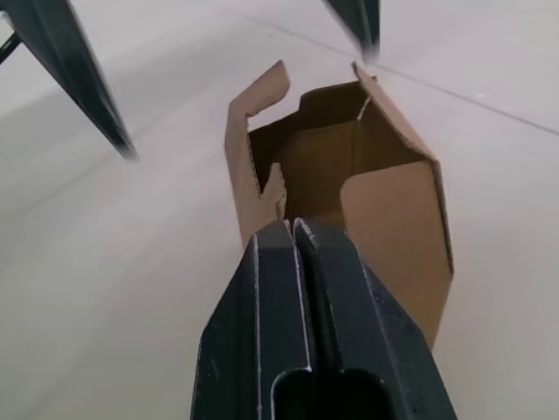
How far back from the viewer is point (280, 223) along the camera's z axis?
0.287 feet

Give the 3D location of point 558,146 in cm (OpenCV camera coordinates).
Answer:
(15.4, -3.5, 27.1)

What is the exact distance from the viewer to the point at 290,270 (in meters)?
0.07

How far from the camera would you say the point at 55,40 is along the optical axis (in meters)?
0.12

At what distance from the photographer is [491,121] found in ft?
0.97

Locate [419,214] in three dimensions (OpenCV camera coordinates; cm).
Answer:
(3.8, 0.1, 13.3)

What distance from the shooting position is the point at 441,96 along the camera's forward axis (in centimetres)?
32.4

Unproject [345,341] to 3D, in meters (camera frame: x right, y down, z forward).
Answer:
(0.008, 0.017, 0.062)

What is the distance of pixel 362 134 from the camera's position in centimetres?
18.9

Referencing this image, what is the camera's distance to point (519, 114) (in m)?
0.30

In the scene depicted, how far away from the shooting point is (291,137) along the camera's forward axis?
0.19m

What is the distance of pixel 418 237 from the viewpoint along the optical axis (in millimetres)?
132
